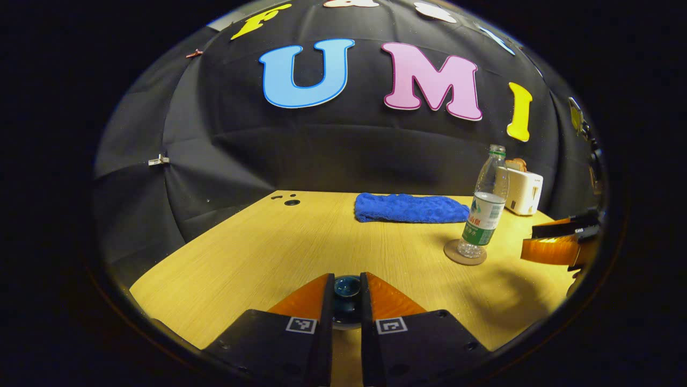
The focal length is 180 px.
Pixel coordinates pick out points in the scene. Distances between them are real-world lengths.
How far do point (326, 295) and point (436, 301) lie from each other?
0.575 ft

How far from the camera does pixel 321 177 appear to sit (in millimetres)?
612

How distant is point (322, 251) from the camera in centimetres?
30.3

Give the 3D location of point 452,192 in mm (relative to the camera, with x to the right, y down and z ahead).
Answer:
(421, -16, 562)

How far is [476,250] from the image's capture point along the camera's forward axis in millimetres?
234

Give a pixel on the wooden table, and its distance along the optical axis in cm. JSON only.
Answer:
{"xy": [257, 246], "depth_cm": 30.3}

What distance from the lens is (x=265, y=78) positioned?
0.408 meters

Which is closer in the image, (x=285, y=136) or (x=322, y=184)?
(x=285, y=136)

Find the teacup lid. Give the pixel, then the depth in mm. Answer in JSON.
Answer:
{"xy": [346, 291], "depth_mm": 116}

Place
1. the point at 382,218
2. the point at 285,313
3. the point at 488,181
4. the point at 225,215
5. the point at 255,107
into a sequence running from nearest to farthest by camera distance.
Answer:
1. the point at 285,313
2. the point at 488,181
3. the point at 382,218
4. the point at 255,107
5. the point at 225,215

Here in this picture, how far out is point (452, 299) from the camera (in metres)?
0.160

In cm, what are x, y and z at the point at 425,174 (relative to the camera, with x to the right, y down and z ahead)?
(28.7, -8.5, 54.6)

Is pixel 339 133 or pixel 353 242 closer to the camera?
pixel 353 242

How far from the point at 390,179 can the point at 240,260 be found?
521mm

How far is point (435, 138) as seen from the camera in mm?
475

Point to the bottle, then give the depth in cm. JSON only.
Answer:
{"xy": [485, 212], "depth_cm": 20.8}

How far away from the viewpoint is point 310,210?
0.500 meters

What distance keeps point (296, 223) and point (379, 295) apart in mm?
352

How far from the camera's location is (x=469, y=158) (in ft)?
1.585

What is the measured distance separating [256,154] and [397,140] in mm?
517
